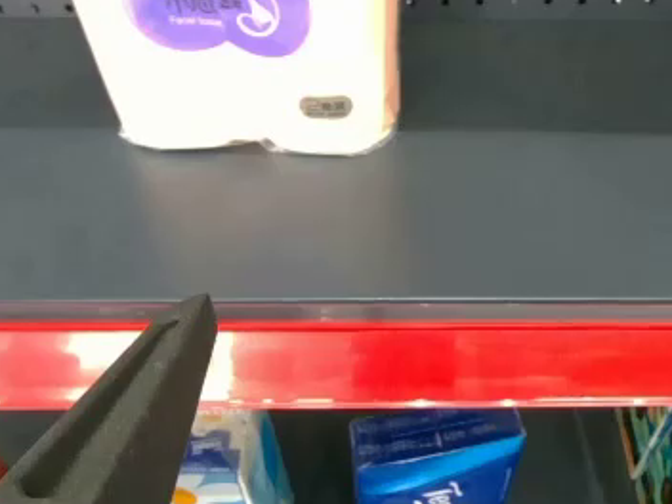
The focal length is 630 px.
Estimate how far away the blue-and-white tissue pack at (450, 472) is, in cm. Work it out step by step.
Real size ≈ 14.2 cm
Edges: (356, 481), (514, 467)
Size in the image = √((514 - 356)² + (481 - 467)²) = 159 px
Depth = focal length · real size / size in the image = 630 · 14.2 / 159 = 56.3 cm
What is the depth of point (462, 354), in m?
0.272
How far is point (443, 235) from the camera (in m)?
0.296
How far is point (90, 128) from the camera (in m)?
0.355
